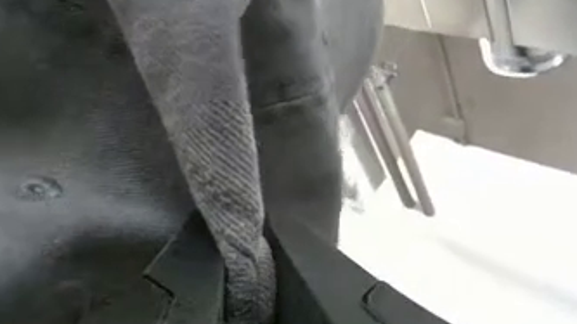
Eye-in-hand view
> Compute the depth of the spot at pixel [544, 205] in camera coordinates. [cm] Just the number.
307.5
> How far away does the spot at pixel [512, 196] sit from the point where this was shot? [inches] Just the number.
124.5
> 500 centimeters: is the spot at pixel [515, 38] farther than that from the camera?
No
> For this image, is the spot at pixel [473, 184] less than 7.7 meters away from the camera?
Yes
